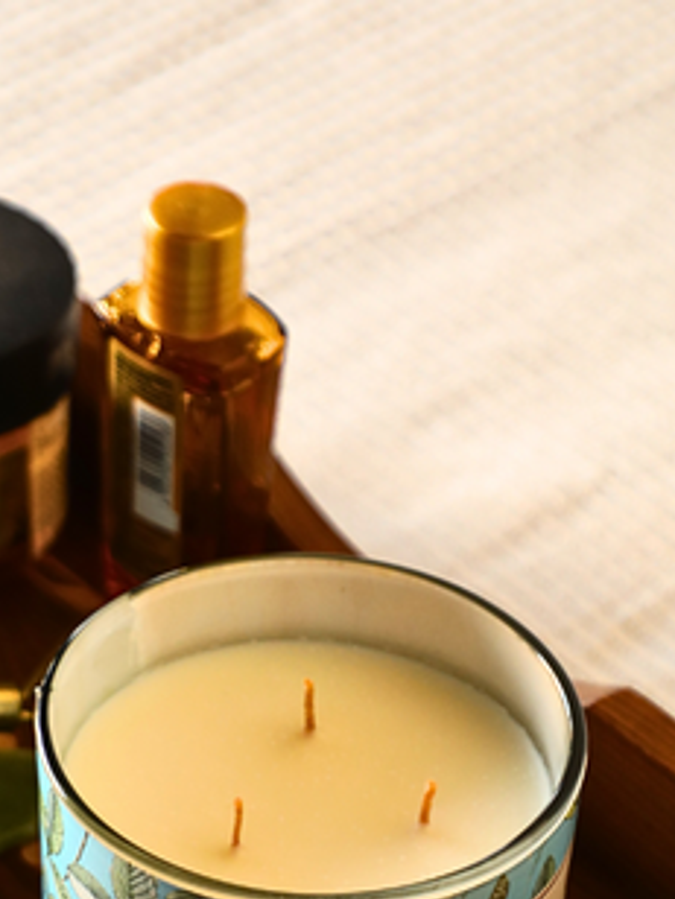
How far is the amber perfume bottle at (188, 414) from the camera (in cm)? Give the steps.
Edges: (186, 183), (196, 563)
Actual span: about 8.3 cm
Apparent span = sqrt((196 - 186)^2 + (563 - 183)^2) = 380 px
Focal length: about 5550 px
Depth = focal length * actual span / apparent span = 5550 * 8.3 / 380 = 121.2 cm
